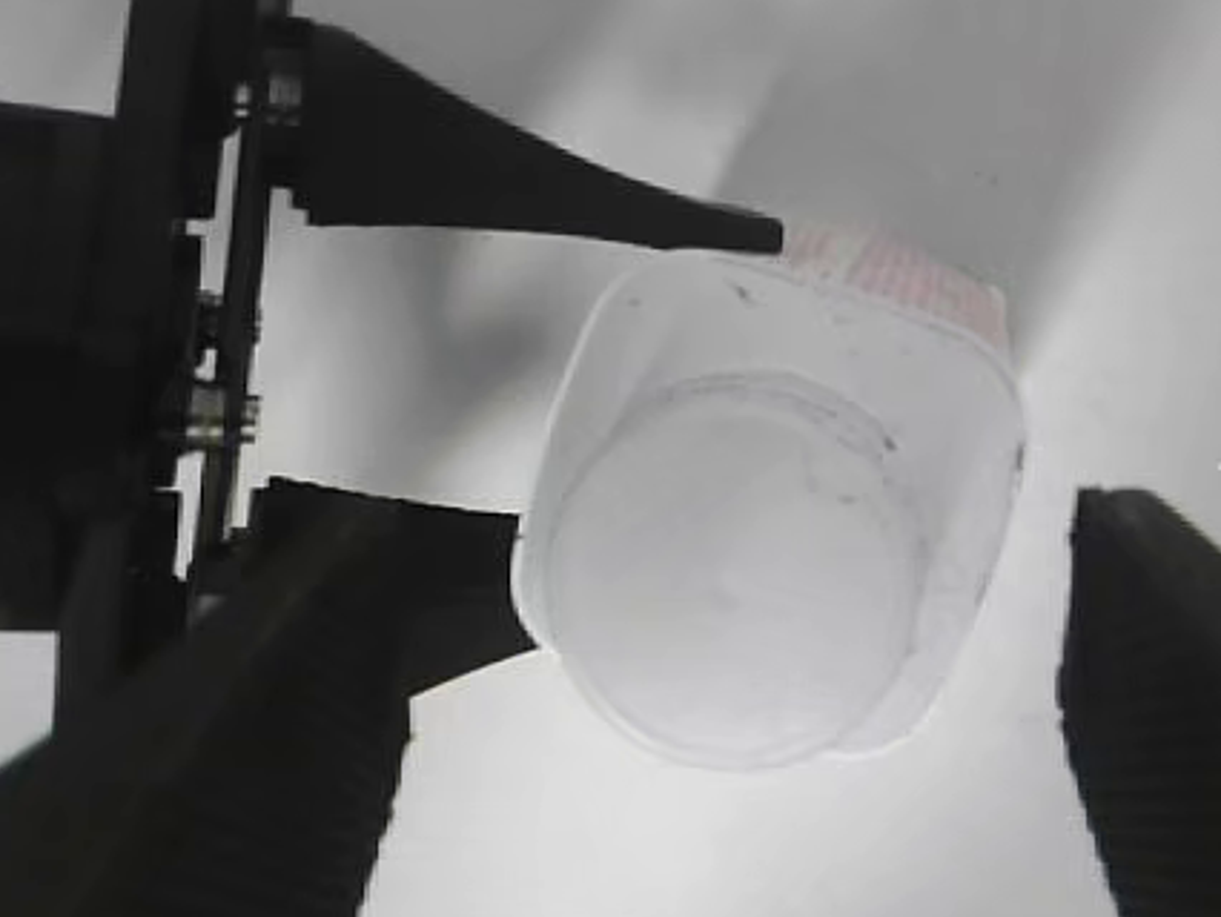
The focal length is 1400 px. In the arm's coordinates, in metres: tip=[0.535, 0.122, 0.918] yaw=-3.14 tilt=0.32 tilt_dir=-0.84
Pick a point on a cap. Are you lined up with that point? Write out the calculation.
Cap: pixel (732, 571)
Where the gripper would land: (787, 500)
Gap right in the image ≈ -0.006 m
Gap up in the image ≈ -0.008 m
Image right, in the arm's axes = (cos(yaw), sin(yaw)) = (cos(-3.14), sin(-3.14)) = (-1.000, -0.002)
Image up, in the arm's axes = (-sin(yaw), cos(yaw)) = (0.002, -1.000)
Move = gap right × image right + gap up × image up = -0.006 × (-1.000, -0.002) + (-0.008) × (0.002, -1.000) = (0.006, 0.008) m
New position = tip + move = (0.535, 0.122) + (0.006, 0.008) = (0.541, 0.130) m
Distance to move = √(0.006² + 0.008²) = 0.010 m
Lined up (within 0.02 m)? 0.010 < 0.02, so yes
